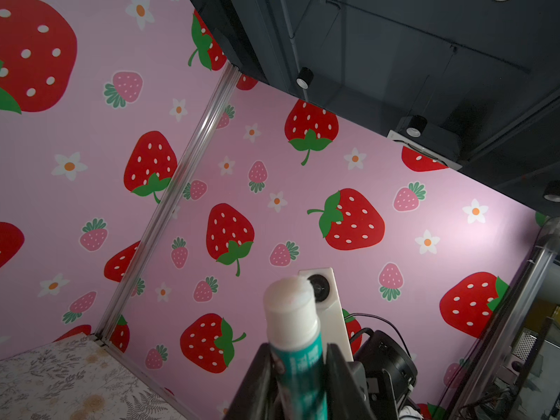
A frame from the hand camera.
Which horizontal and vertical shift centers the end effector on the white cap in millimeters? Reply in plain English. To point right at the white cap, I need to shift 5 mm left and 35 mm up.
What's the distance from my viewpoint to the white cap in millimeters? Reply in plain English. The distance from the camera to the white cap is 70 mm.
